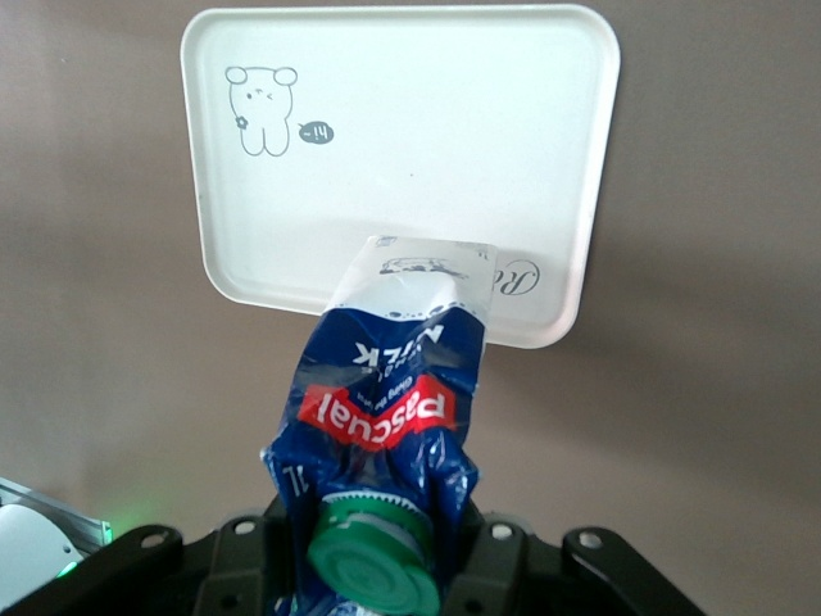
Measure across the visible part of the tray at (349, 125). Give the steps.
Physical size ≈ 31.0 cm
Opposite edges: (194, 176), (599, 176)
Size in the image = 599 − 194 = 405 px
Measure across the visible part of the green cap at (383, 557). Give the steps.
Physical size ≈ 2.9 cm
Opposite edges: (314, 534), (429, 572)
Size in the image = √((429 − 314)² + (572 − 534)²) = 121 px
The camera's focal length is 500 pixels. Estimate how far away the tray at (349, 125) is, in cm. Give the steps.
Depth = focal length × physical size / size in the image = 500 × 31.0 / 405 = 38.3 cm
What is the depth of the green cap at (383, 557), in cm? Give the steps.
Depth = focal length × physical size / size in the image = 500 × 2.9 / 121 = 12.0 cm
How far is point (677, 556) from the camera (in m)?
0.400
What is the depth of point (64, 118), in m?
0.430
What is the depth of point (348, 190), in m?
0.376
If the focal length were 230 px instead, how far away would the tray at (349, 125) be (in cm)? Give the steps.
Depth = focal length × physical size / size in the image = 230 × 31.0 / 405 = 17.6 cm
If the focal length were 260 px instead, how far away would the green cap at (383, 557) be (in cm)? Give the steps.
Depth = focal length × physical size / size in the image = 260 × 2.9 / 121 = 6.2 cm
